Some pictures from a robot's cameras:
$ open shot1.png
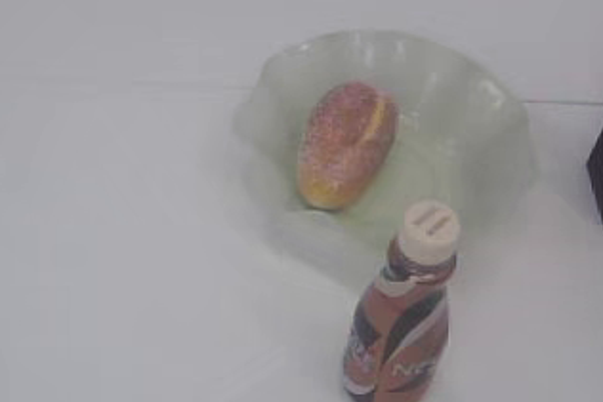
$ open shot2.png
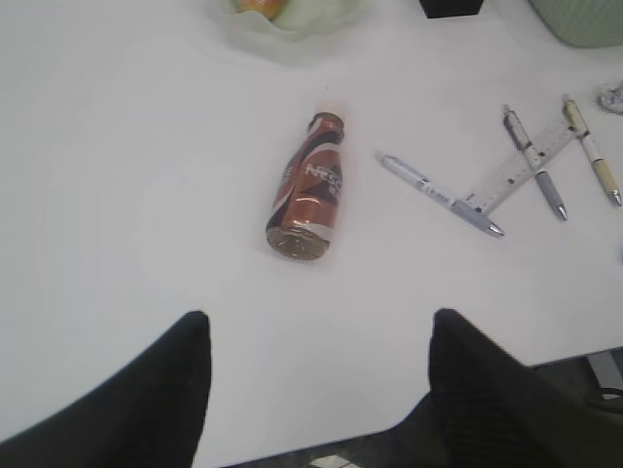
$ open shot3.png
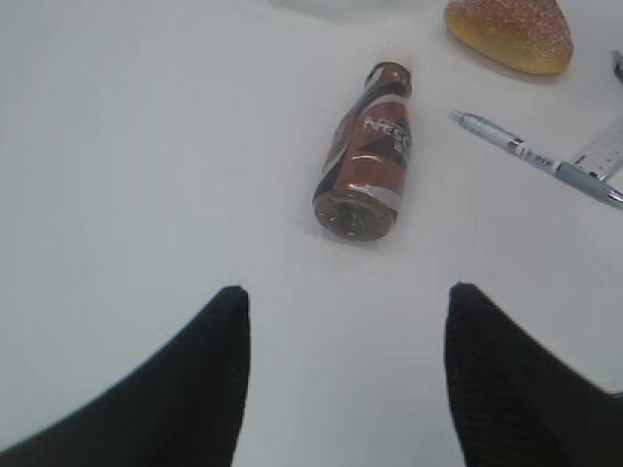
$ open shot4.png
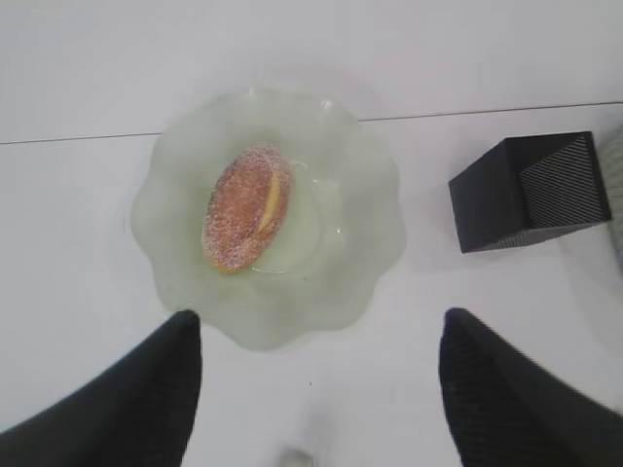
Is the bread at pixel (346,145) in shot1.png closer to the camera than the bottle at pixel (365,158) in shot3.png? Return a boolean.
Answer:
False
